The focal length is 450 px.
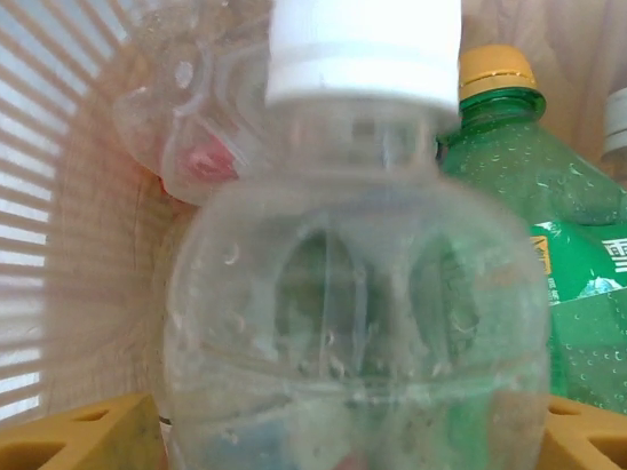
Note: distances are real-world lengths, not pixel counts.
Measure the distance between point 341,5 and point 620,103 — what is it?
12.4 centimetres

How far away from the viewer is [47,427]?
75 mm

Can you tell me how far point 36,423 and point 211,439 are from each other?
32mm

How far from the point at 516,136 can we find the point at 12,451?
0.447 feet

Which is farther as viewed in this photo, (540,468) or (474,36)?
(474,36)

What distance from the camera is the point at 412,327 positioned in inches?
2.67

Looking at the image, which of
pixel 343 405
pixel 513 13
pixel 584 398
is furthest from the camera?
pixel 513 13

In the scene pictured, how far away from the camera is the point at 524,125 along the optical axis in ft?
0.427

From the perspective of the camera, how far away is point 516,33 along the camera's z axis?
137mm

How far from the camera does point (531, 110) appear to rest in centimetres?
13.4

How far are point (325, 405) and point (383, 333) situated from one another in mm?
14

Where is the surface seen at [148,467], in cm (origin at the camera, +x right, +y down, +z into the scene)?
(-3.3, 4.7, 8.9)

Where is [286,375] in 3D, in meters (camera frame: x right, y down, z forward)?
(-0.004, 0.021, 0.068)

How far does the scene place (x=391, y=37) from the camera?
0.256 feet

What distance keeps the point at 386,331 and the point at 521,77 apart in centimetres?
10.2

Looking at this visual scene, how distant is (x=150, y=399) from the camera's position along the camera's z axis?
0.297 ft

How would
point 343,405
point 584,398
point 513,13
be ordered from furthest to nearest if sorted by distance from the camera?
point 513,13 > point 584,398 > point 343,405

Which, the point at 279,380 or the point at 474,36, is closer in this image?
the point at 279,380

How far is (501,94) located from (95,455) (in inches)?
5.29

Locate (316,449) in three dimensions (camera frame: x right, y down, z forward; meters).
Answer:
(0.000, 0.031, 0.064)

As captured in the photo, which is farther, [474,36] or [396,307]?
[474,36]

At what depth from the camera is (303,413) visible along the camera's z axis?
0.214 feet

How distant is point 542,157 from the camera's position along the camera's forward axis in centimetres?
12.3
